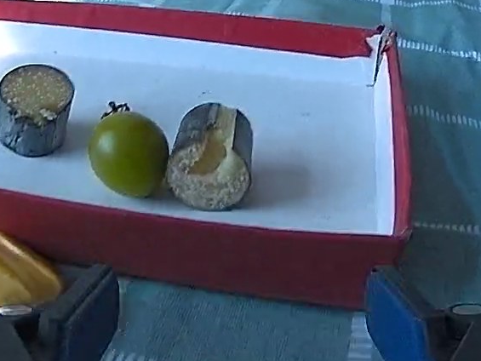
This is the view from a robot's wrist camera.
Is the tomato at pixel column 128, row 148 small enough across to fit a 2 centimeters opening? nope
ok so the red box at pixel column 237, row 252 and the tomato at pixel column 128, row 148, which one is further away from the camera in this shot the tomato
